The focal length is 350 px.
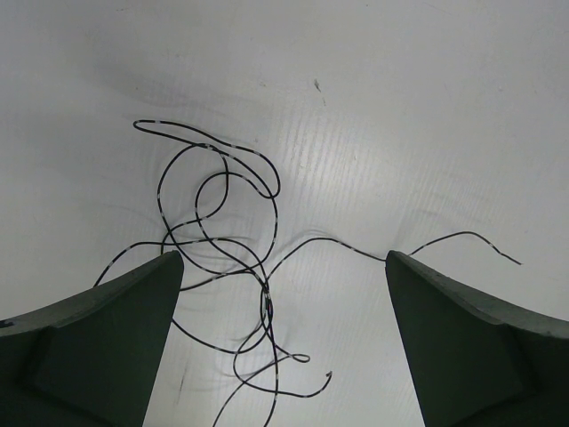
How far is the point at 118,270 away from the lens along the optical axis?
224 mm

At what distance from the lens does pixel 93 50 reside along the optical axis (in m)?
0.187

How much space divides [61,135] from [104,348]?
0.157 meters

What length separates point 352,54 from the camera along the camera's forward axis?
21.7 cm

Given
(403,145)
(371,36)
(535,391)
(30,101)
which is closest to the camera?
(535,391)

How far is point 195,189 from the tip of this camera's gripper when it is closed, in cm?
9.6

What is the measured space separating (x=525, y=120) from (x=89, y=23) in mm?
295

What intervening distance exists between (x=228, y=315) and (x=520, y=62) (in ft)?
0.898

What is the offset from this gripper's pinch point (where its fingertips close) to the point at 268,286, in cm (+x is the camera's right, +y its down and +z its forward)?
(-1.1, 3.1, 10.1)

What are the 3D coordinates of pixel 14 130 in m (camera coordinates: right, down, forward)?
(-0.150, -0.049, 0.190)

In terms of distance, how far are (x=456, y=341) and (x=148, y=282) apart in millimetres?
93

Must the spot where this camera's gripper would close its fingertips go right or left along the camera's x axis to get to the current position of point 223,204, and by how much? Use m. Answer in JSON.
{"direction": "left", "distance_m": 0.039}

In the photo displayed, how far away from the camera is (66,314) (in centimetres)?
8.1

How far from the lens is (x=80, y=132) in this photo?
197 mm

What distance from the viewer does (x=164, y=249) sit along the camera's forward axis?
0.744 feet

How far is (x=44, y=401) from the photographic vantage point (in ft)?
0.222

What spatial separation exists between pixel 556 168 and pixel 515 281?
0.099 meters

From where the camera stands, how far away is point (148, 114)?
20.2 cm

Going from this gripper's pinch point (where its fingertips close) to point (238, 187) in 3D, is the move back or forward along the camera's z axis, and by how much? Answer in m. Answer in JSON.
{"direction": "forward", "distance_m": 0.076}

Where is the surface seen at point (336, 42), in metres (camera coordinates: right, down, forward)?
(0.031, -0.108, 0.213)

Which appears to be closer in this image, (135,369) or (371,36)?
(135,369)

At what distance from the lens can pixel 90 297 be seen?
94 millimetres

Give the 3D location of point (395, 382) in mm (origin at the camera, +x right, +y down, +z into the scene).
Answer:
(96, 144, 305)

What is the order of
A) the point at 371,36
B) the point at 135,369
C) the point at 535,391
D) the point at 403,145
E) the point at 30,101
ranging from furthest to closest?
1. the point at 403,145
2. the point at 371,36
3. the point at 30,101
4. the point at 135,369
5. the point at 535,391

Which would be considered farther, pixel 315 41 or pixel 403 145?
pixel 403 145

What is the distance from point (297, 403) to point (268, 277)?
4.78 inches

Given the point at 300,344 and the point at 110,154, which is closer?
the point at 110,154
